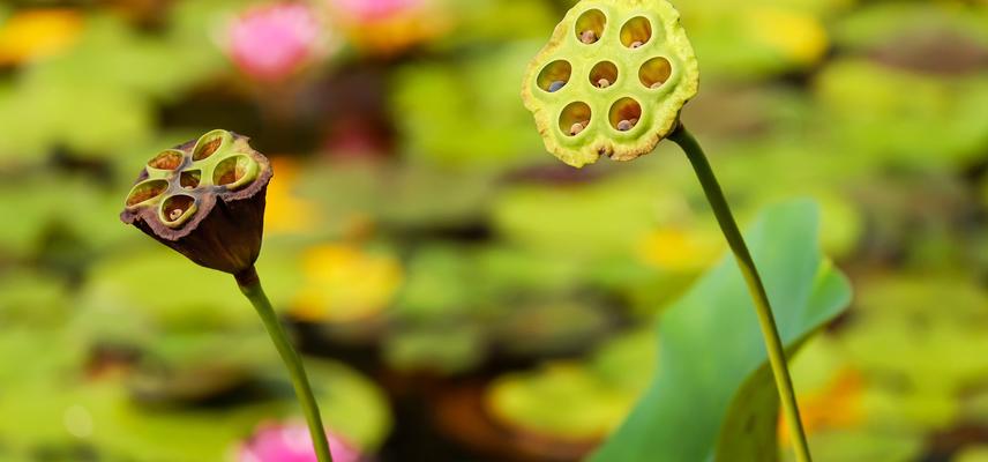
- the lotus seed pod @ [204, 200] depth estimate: 0.970 m.
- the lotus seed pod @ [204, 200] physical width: 0.062 m.
